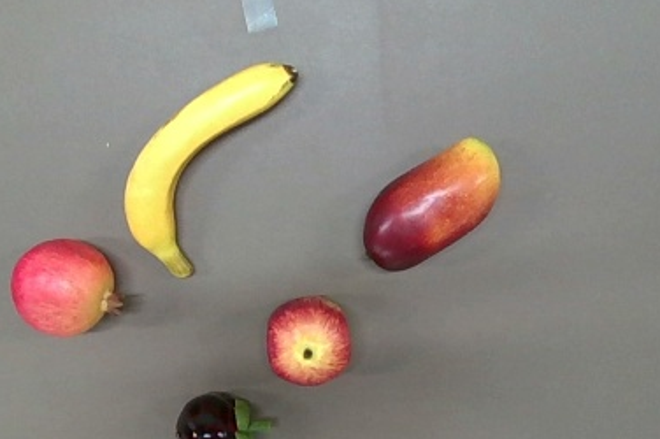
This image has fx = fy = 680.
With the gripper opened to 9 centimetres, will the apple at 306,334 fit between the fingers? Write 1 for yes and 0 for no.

1

